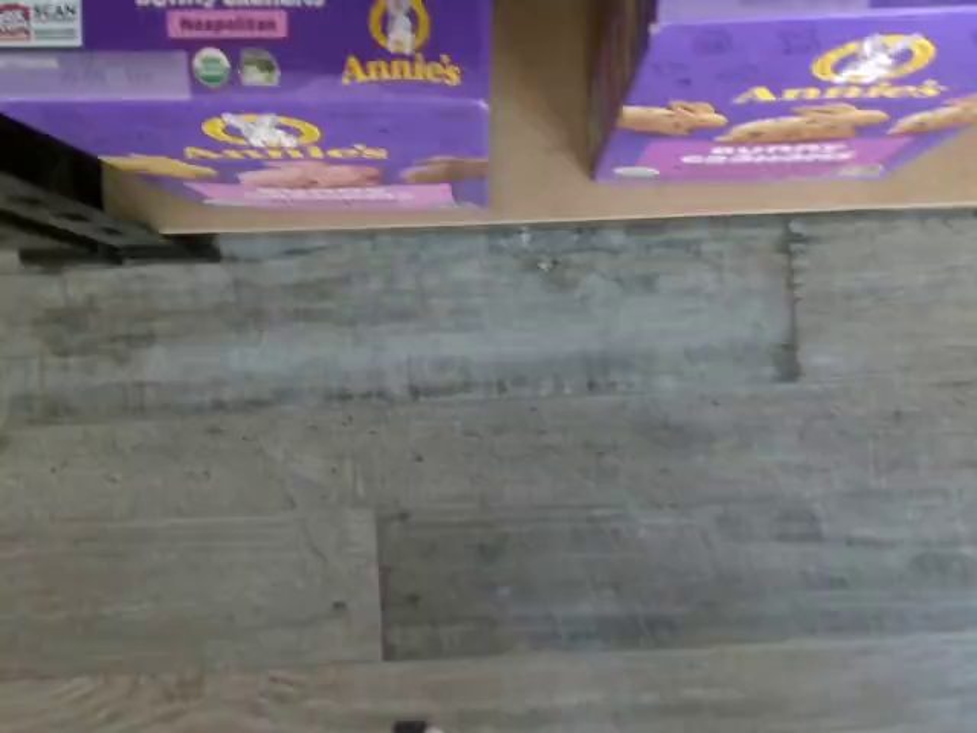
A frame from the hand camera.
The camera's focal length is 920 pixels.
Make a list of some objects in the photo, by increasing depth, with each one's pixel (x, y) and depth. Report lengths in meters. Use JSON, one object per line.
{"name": "purple cracker box", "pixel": [303, 104], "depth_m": 0.253}
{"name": "purple cracker box", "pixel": [684, 89], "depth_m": 0.299}
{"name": "brown cardboard tray", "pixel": [539, 174], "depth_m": 0.448}

